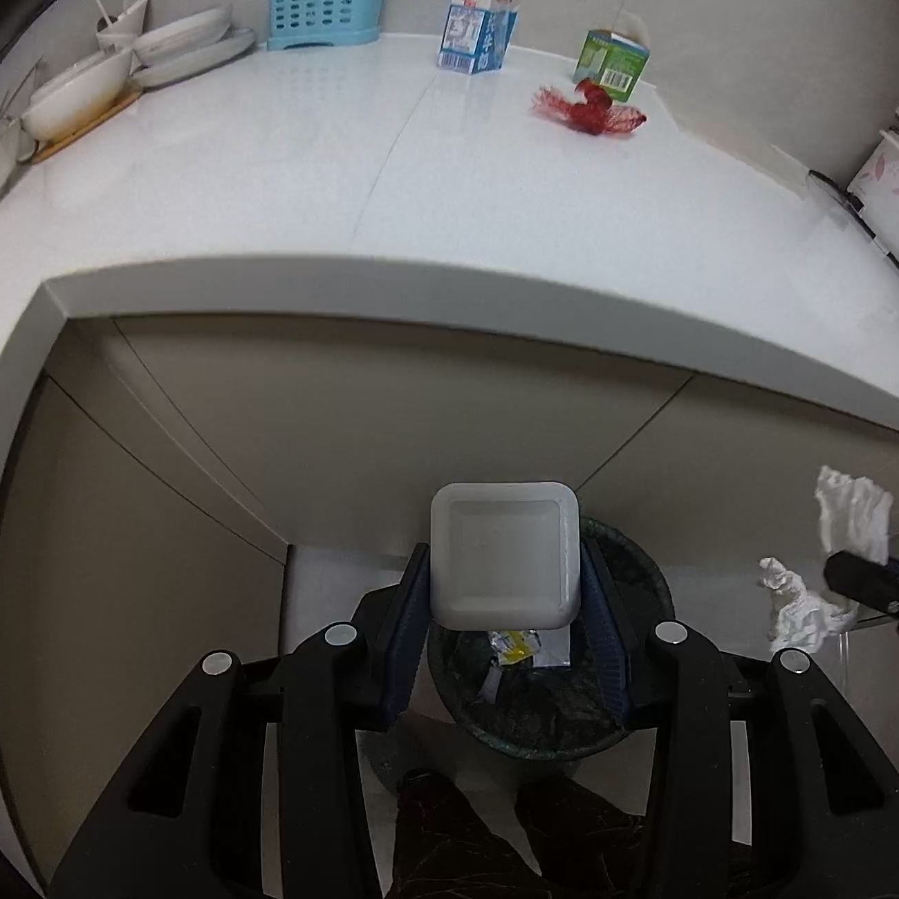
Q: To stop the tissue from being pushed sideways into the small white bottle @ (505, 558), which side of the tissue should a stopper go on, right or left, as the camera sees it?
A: Left.
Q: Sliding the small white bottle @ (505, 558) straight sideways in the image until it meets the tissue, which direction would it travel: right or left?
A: Right.
